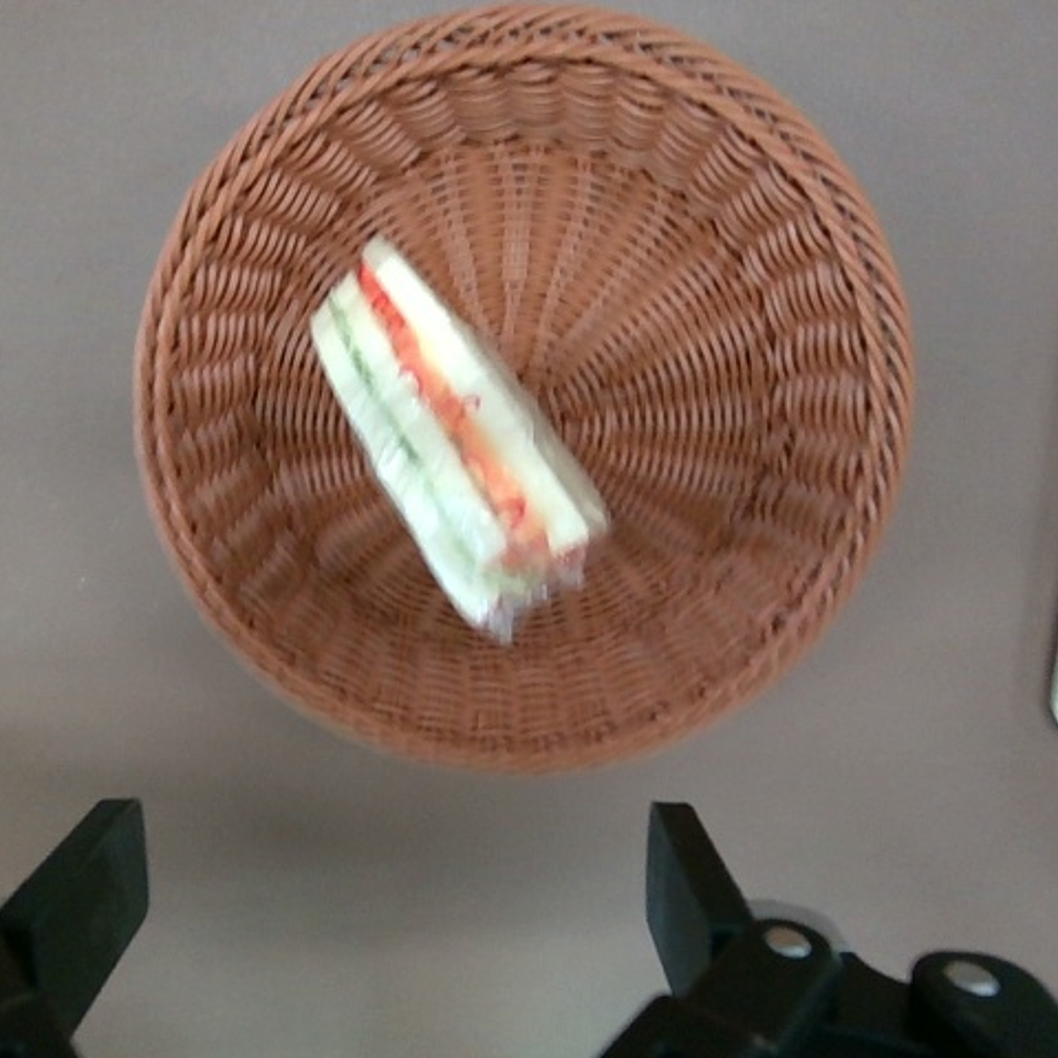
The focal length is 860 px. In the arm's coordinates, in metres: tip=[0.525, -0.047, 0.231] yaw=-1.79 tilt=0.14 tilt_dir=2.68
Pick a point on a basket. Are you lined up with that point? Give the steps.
Basket: pixel (616, 199)
Going straight down, the gripper lands at: (454, 497)
Gap right in the picture ≈ 0.065 m
Gap up in the picture ≈ 0.125 m
Picture right, in the arm's axes = (cos(yaw), sin(yaw)) = (cos(-1.79), sin(-1.79)) = (-0.217, -0.976)
Picture up, in the arm's axes = (-sin(yaw), cos(yaw)) = (0.976, -0.217)
Move = gap right × picture right + gap up × picture up = 0.065 × (-0.217, -0.976) + 0.125 × (0.976, -0.217) = (0.108, -0.091) m
Target = tip + move = (0.525, -0.047) + (0.108, -0.091) = (0.633, -0.138) m
Length of the move = √(0.108² + (-0.091)²) = 0.141 m
Lined up (within 0.02 m)? 0.141 ≥ 0.02, so no
